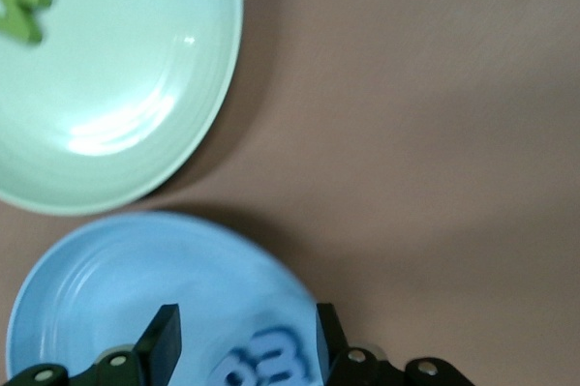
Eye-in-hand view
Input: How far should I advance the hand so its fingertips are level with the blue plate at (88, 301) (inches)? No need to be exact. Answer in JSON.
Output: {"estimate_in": 2}
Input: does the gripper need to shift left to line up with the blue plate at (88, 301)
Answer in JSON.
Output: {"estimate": true}
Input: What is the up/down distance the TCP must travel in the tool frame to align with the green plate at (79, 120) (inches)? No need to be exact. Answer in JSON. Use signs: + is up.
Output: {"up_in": 4}
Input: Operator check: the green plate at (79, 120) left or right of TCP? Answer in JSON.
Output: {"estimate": "left"}
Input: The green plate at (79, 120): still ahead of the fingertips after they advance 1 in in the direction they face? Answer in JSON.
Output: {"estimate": true}
